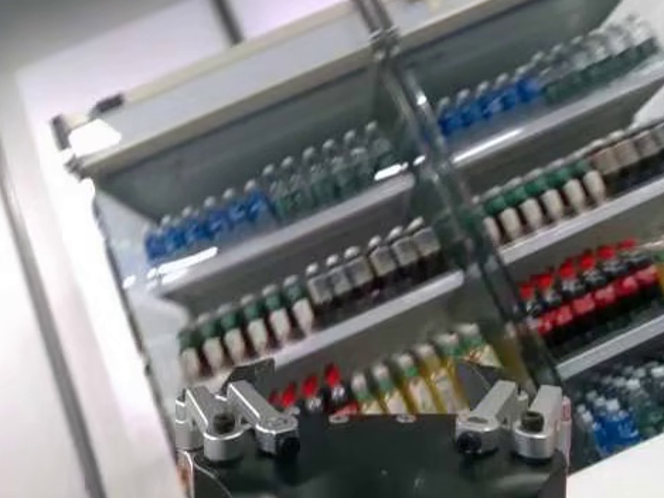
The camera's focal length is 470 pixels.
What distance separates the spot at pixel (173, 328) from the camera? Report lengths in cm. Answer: Maybe 145.3 cm.
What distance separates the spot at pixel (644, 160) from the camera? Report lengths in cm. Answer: Maybe 146.0 cm.
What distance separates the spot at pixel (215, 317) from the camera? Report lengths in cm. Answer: Maybe 147.0 cm.
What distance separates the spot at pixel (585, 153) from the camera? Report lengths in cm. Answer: Maybe 147.1 cm.
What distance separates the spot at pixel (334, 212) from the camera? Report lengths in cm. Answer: Maybe 149.1 cm.
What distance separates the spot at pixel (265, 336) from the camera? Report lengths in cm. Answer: Maybe 138.9 cm.
